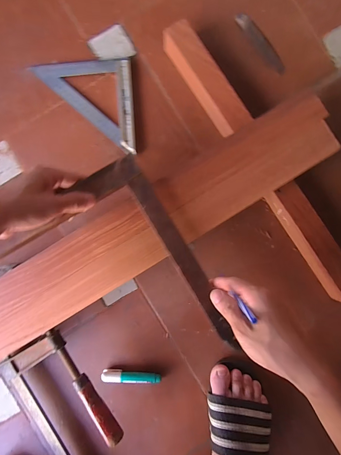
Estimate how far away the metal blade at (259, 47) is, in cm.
49.6
